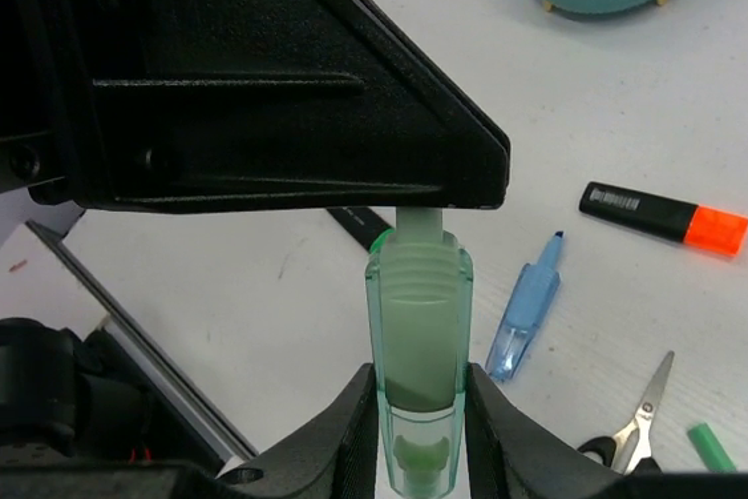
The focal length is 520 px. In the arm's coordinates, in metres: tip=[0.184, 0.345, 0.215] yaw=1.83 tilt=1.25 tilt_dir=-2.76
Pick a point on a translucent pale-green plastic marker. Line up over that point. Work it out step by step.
Translucent pale-green plastic marker: at (419, 276)
Going straight down, the gripper lands at: (422, 367)
Gap right in the picture ~ 0.010 m
Gap up in the picture ~ 0.014 m
Picture right, in the arm's axes = (cos(yaw), sin(yaw)) = (cos(1.83), sin(1.83)) = (-0.256, 0.967)
Picture up, in the arm's axes = (-sin(yaw), cos(yaw)) = (-0.967, -0.256)
Move = gap right * picture right + gap up * picture up = 0.010 * (-0.256, 0.967) + 0.014 * (-0.967, -0.256) = (-0.016, 0.006) m
Target = tip + move = (0.184, 0.345) + (-0.016, 0.006) = (0.168, 0.351) m
Length of the move = sqrt((-0.016)**2 + 0.006**2) = 0.017 m
Lined up before moving (within 0.02 m)? 0.017 < 0.02, so yes
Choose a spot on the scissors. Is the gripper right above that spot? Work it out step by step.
Scissors: at (610, 449)
Going straight down, the gripper lands at: (422, 367)
Gap right in the picture ~ 0.047 m
Gap up in the picture ~ -0.006 m
Picture right, in the arm's axes = (cos(yaw), sin(yaw)) = (cos(1.83), sin(1.83)) = (-0.256, 0.967)
Picture up, in the arm's axes = (-sin(yaw), cos(yaw)) = (-0.967, -0.256)
Move = gap right * picture right + gap up * picture up = 0.047 * (-0.256, 0.967) + (-0.006) * (-0.967, -0.256) = (-0.006, 0.047) m
Target = tip + move = (0.184, 0.345) + (-0.006, 0.047) = (0.178, 0.392) m
Length of the move = sqrt((-0.006)**2 + 0.047**2) = 0.047 m
Lined up (within 0.02 m)? 0.047 >= 0.02, so no
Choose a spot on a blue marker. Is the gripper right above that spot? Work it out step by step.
Blue marker: at (537, 286)
Going straight down, the gripper lands at: (422, 367)
Gap right in the picture ~ 0.012 m
Gap up in the picture ~ 0.099 m
Picture right, in the arm's axes = (cos(yaw), sin(yaw)) = (cos(1.83), sin(1.83)) = (-0.256, 0.967)
Picture up, in the arm's axes = (-sin(yaw), cos(yaw)) = (-0.967, -0.256)
Move = gap right * picture right + gap up * picture up = 0.012 * (-0.256, 0.967) + 0.099 * (-0.967, -0.256) = (-0.099, -0.014) m
Target = tip + move = (0.184, 0.345) + (-0.099, -0.014) = (0.085, 0.331) m
Length of the move = sqrt((-0.099)**2 + (-0.014)**2) = 0.100 m
Lined up (within 0.02 m)? 0.100 >= 0.02, so no
